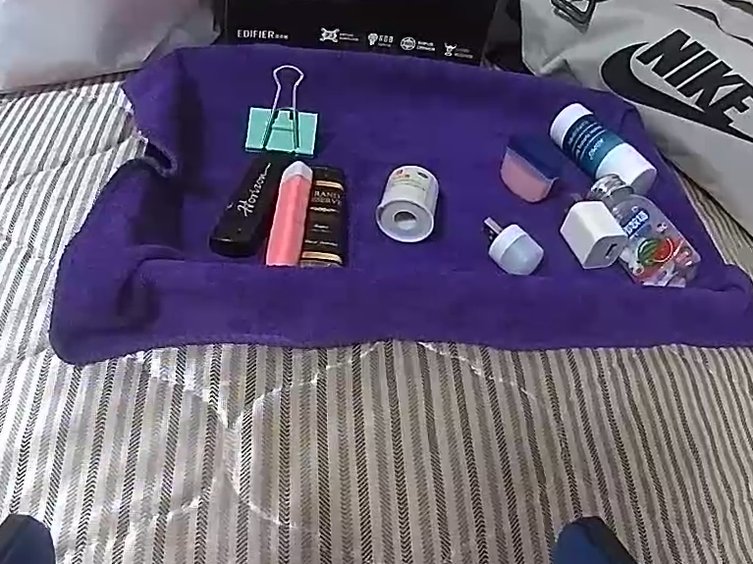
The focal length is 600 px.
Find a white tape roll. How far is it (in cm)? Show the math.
Location: (408, 203)
Endpoints: (402, 242), (412, 164)
Size in pixels = sqrt((412 - 402)^2 + (242 - 164)^2) = 79 px
Actual size: about 4.2 cm
Distance from the camera = focal length * actual size / size in pixels = 600 * 4.2 / 79 = 31.9 cm
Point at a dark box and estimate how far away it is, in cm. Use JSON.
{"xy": [325, 215], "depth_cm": 30.7}
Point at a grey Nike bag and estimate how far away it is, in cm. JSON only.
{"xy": [737, 90], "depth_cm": 31.3}
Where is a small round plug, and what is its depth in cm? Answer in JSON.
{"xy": [513, 249], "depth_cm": 29.4}
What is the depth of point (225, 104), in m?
0.37
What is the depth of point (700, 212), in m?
0.38
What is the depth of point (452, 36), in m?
0.43
